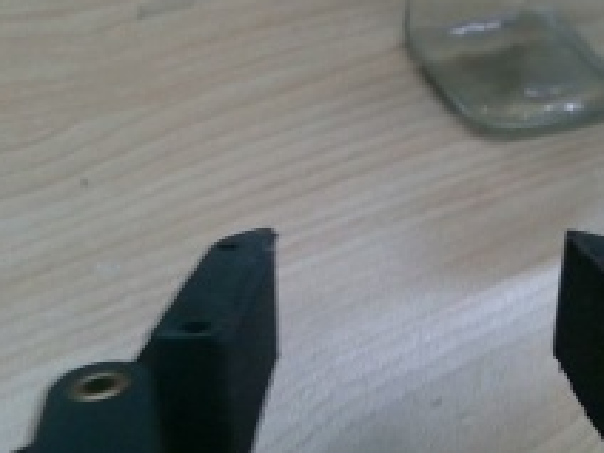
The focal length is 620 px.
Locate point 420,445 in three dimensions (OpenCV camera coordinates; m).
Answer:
(0.025, 0.046, 0.126)

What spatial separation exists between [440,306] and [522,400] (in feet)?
0.096

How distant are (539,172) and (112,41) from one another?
150mm

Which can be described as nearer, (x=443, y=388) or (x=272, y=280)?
(x=272, y=280)

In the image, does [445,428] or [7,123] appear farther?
[7,123]

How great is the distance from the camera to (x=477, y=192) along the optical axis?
0.174 metres

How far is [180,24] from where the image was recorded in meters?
0.229

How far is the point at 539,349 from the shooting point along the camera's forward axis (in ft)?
0.461

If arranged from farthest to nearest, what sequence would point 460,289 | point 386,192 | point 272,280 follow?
point 386,192
point 460,289
point 272,280

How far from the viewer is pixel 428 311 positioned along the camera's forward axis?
0.486 feet

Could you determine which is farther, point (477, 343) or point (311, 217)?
point (311, 217)

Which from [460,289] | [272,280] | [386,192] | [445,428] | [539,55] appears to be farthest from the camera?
[539,55]

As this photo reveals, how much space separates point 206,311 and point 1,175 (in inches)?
5.01

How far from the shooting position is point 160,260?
159mm

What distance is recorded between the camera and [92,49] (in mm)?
218

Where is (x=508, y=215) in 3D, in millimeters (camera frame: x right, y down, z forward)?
(58, -3, 168)

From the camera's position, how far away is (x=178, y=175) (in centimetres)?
17.9

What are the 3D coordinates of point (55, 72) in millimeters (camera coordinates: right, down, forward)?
(-79, -50, 209)

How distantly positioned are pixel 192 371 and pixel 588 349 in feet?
0.186

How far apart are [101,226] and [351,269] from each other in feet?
0.217

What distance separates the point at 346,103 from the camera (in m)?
0.200

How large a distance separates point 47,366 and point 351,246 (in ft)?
0.251

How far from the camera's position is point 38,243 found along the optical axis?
0.162 m
